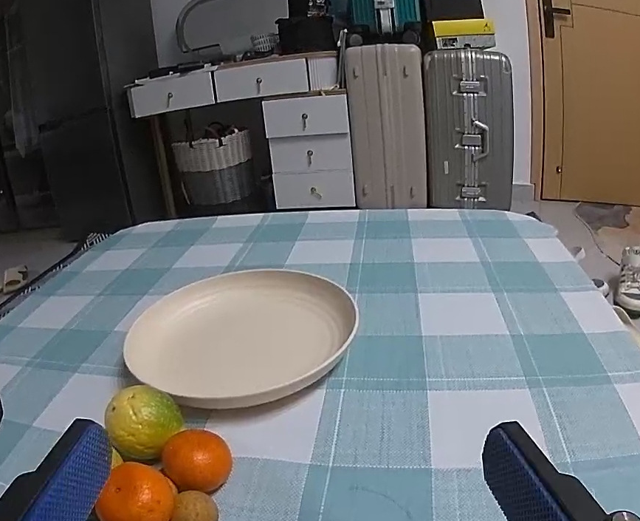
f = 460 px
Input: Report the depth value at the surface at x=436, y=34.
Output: 5.3 ft
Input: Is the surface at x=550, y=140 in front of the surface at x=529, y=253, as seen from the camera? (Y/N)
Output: N
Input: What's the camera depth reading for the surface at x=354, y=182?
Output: 6.1 ft
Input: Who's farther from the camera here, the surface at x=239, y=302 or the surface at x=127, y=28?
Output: the surface at x=127, y=28
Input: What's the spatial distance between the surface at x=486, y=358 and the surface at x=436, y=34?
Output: 5.5 ft
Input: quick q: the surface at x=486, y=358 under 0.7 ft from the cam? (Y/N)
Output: N
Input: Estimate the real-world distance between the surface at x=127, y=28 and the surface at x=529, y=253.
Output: 7.1 ft
